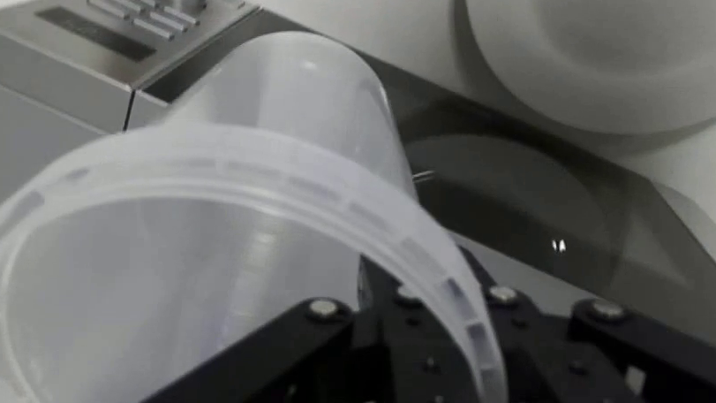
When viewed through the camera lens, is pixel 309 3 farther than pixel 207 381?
Yes

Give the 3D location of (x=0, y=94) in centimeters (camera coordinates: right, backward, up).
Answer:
(-16.1, -25.5, 4.9)

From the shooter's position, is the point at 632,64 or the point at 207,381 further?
the point at 632,64

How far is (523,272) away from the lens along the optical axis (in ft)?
0.906

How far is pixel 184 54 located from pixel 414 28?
22.0cm

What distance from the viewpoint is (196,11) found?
1.243 ft

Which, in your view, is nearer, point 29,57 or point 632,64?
point 29,57

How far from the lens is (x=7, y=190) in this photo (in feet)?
0.907

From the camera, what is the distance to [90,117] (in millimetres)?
257

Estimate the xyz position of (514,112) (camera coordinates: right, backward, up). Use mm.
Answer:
(119, -492, 69)

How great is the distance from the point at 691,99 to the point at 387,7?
223mm

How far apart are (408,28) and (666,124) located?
195 mm

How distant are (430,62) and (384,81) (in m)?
0.054

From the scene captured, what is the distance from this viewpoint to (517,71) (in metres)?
0.467

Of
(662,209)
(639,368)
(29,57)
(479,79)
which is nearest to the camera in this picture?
(639,368)

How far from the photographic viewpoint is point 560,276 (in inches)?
11.10

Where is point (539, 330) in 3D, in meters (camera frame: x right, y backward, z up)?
(0.037, -0.129, -0.026)

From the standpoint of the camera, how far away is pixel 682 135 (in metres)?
0.490

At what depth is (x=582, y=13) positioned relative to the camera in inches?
17.97

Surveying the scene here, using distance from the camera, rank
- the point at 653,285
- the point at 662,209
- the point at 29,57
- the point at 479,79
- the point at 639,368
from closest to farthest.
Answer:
the point at 639,368 < the point at 29,57 < the point at 653,285 < the point at 662,209 < the point at 479,79

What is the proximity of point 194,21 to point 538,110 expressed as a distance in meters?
0.261

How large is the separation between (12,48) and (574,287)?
0.873ft

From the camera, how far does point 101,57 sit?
264 mm
